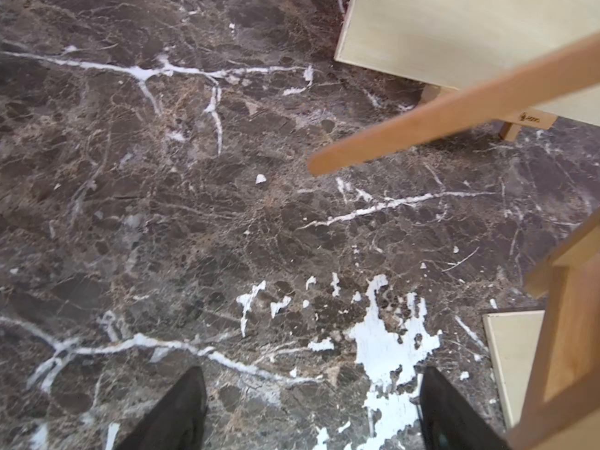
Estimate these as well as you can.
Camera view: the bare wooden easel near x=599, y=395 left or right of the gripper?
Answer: Right
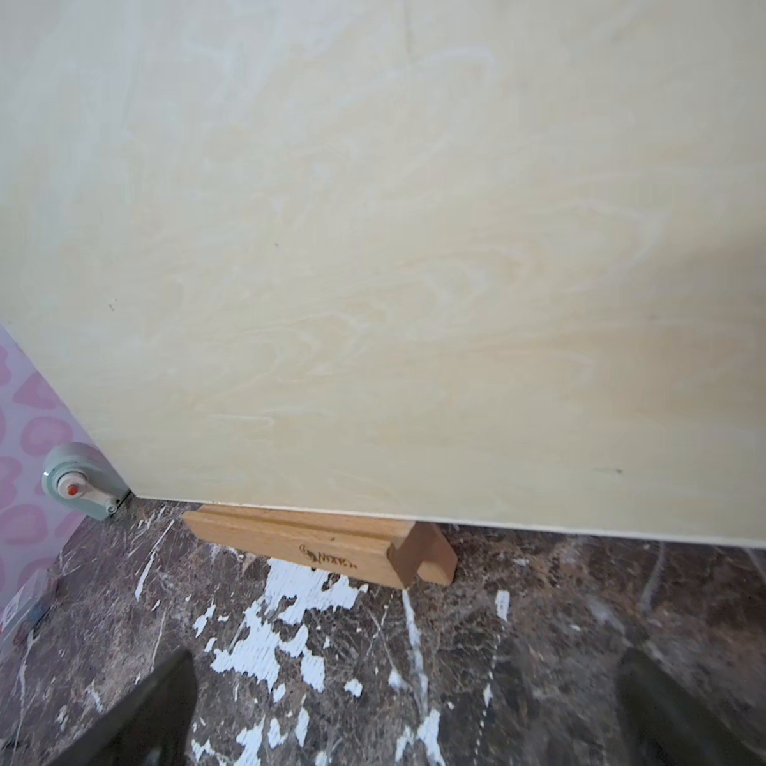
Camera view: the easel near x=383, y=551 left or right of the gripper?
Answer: Left
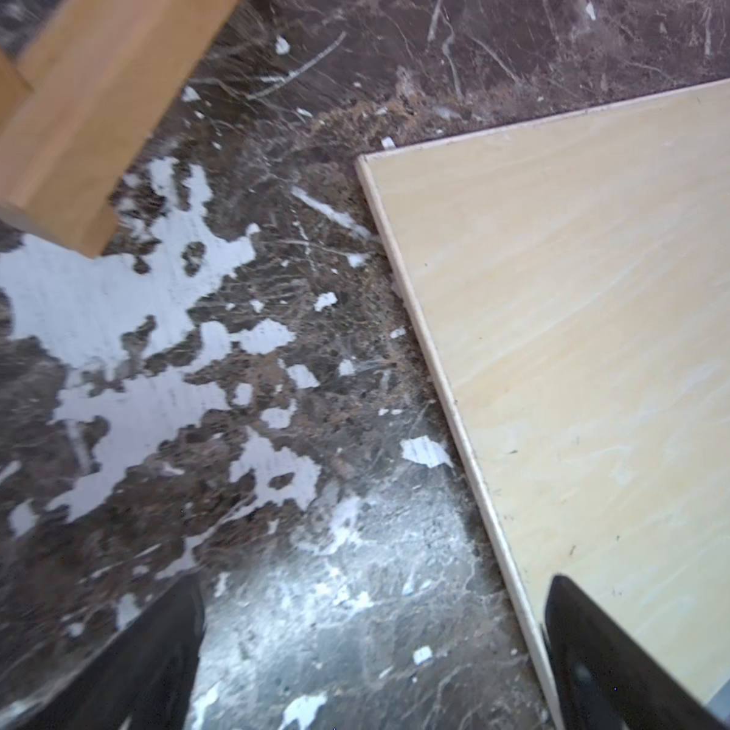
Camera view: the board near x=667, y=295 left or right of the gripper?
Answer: Right
